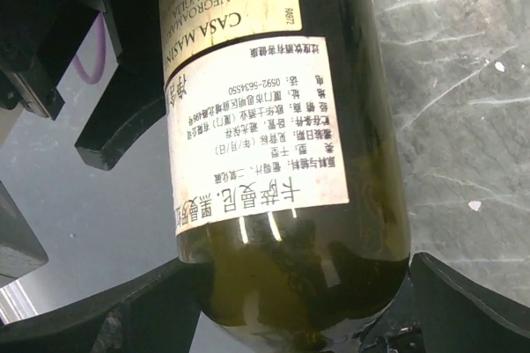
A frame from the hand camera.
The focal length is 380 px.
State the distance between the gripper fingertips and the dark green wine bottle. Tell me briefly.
Close to 5.3 cm.
